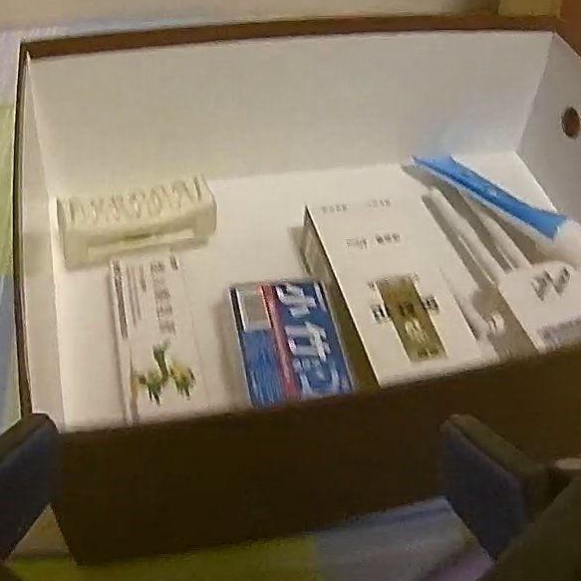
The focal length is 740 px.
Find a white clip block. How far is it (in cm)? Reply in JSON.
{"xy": [137, 221], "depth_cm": 39.7}
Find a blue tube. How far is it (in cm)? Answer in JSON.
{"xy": [500, 201], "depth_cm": 44.2}
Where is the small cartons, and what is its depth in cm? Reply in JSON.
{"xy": [291, 336], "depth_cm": 36.1}
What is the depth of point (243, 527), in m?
0.300
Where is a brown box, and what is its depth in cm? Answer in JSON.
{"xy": [371, 460], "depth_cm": 27.6}
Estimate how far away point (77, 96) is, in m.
0.413
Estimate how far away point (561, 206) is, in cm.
48.1
